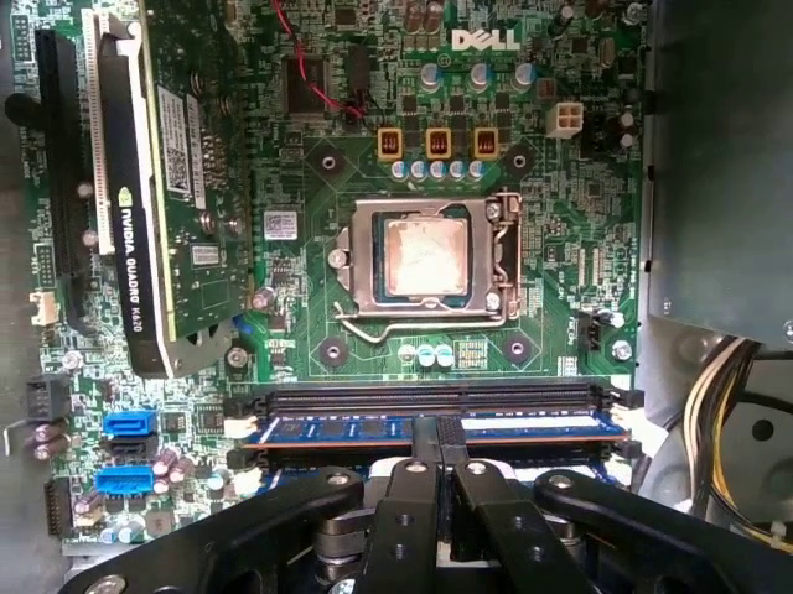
Question: Before I go further, how long is the CPU socket near (423,259) (cm)? Tell me briefly.
Answer: Around 7.3 centimeters long.

Question: Can you estimate how wide the CPU socket near (423,259) actually is (cm)? Answer in a sentence.
Answer: That'd be about 5.1 centimeters.

Question: Distance, the CPU socket near (423,259) to the motherboard near (306,194) (cm)? Tell me briefly.
Answer: Just about 5.3 centimeters.

Question: From this vantage point, how far off is the CPU socket near (423,259) (cm)? Answer in a sentence.
Answer: Its depth is about 19.2 centimeters.

Question: What depth does the camera see the motherboard near (306,194) at (cm)? Tell me briefly.
Answer: Roughly 19.3 centimeters from the viewpoint.

